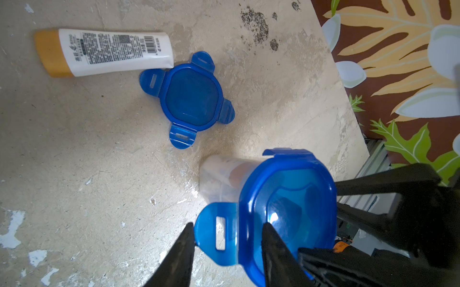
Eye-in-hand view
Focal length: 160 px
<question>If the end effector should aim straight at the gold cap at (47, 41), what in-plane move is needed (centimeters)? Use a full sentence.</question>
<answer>To center the gold cap on the tool axis, the gripper moves 16.8 cm left and 9.9 cm up.</answer>
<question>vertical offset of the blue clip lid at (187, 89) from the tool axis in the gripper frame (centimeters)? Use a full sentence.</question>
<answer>Seen from the wrist camera, the blue clip lid at (187, 89) sits off the gripper axis vertically, at 4.9 cm up.</answer>
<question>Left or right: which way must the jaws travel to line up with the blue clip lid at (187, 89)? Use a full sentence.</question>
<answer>From the hand's current position, the blue clip lid at (187, 89) is to the left.</answer>
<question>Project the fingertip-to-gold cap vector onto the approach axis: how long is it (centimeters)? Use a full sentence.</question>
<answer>To be level with the gold cap, the gripper must still advance 11.0 cm.</answer>
